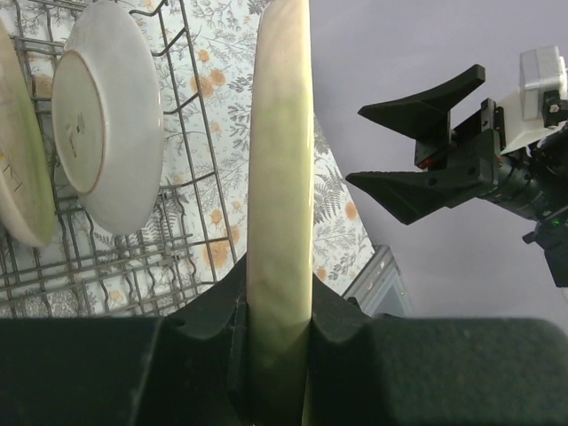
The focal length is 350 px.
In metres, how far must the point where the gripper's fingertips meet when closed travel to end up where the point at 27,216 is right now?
0.22

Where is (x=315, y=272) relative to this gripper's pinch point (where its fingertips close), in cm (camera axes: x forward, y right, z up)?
(-3.4, 1.4, -0.1)

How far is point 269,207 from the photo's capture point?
0.08 metres

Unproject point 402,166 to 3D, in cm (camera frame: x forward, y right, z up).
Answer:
(72.1, 26.1, 10.3)

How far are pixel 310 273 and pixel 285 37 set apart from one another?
5.8 cm

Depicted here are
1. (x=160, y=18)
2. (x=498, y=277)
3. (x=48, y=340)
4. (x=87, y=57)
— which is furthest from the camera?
(x=498, y=277)

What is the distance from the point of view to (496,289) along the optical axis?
2.412 ft

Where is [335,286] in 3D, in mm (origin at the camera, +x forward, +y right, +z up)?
(706, 118, -142)

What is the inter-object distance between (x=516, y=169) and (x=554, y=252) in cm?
9.0

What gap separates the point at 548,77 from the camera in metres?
0.26

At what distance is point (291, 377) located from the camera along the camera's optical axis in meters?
0.08

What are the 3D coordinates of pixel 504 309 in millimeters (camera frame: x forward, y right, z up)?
(748, 495, -203)

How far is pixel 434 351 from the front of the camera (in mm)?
32

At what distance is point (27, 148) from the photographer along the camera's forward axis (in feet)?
1.08

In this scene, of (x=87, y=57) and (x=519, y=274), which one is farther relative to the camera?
(x=519, y=274)

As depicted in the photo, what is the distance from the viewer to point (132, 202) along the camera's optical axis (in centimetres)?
29.7

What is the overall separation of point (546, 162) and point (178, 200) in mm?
431

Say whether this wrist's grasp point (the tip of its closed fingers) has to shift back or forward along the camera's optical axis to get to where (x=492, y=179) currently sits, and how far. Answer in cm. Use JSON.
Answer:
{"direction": "forward", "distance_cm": 12.7}

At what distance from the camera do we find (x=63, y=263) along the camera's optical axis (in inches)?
14.96

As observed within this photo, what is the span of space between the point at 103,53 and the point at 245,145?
33.3 centimetres

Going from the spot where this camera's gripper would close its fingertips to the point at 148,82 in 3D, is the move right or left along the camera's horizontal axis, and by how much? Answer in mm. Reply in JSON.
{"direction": "left", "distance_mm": 96}

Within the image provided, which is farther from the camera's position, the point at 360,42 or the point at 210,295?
the point at 360,42

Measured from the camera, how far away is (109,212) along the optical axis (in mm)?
319

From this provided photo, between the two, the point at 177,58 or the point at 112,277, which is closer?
the point at 112,277

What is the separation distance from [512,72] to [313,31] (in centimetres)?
36.4

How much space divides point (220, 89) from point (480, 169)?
433 mm

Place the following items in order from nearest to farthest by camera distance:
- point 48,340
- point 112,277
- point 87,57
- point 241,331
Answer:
1. point 48,340
2. point 241,331
3. point 87,57
4. point 112,277
